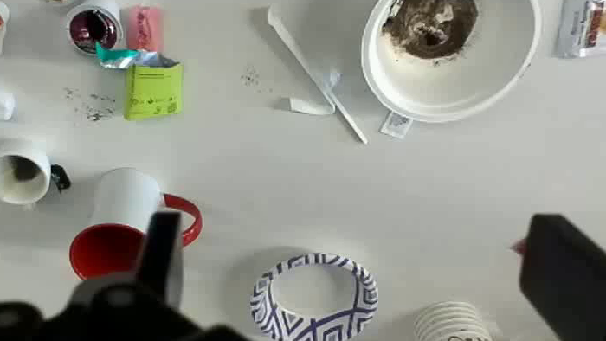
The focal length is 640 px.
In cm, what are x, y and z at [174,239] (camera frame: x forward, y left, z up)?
(13.9, 2.9, -1.5)

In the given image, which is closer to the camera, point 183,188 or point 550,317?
point 550,317

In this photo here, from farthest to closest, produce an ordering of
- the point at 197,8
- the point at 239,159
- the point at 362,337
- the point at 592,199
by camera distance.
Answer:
1. the point at 362,337
2. the point at 592,199
3. the point at 239,159
4. the point at 197,8

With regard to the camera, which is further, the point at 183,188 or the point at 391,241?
the point at 391,241

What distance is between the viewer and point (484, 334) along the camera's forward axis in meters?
0.798

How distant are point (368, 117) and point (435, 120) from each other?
7.8 cm

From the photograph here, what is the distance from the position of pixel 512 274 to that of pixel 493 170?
0.163 metres

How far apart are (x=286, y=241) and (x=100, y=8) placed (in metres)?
0.347

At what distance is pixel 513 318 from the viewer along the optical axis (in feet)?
2.784

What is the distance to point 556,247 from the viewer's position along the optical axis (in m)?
0.152

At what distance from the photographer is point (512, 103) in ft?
2.206

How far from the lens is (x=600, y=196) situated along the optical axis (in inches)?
29.47

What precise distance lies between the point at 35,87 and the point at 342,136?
1.033ft

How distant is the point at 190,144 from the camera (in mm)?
660

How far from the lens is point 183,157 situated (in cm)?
66.8

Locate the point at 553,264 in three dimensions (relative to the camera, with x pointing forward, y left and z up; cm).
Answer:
(15.3, -5.7, -2.2)

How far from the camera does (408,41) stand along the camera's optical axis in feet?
2.032

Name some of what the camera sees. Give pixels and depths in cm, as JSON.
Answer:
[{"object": "white packet", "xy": [298, 48], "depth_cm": 61.4}, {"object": "wooden stirrer", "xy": [351, 123], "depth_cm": 66.4}]
